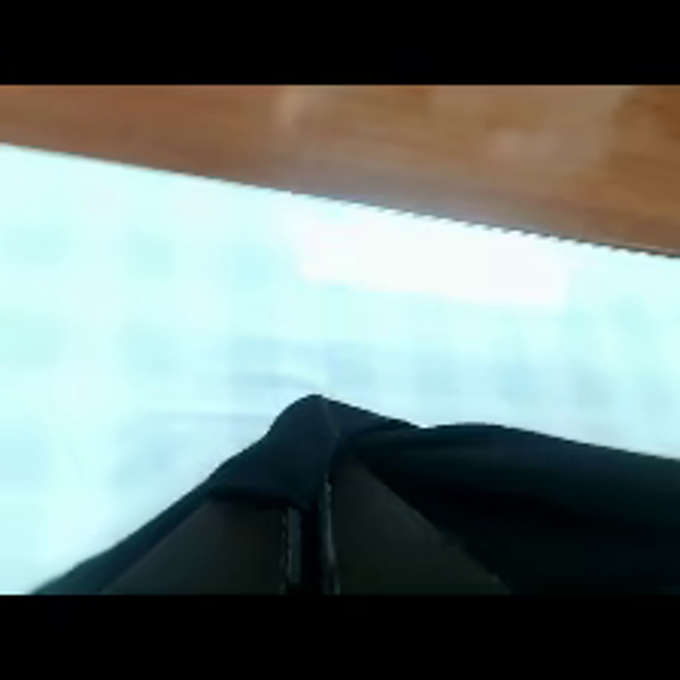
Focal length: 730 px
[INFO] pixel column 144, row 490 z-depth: 0.439m
